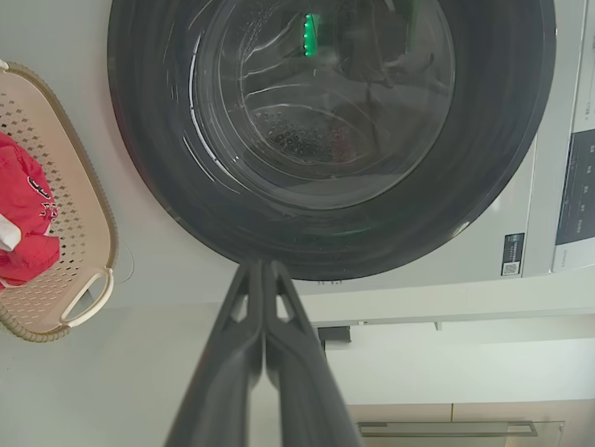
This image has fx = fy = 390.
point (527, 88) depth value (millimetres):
440
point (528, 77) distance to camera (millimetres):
435
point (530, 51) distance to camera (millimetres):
423
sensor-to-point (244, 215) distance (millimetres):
520
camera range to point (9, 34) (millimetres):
417
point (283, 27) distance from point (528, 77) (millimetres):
277
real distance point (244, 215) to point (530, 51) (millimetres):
362
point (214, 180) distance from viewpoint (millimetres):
500
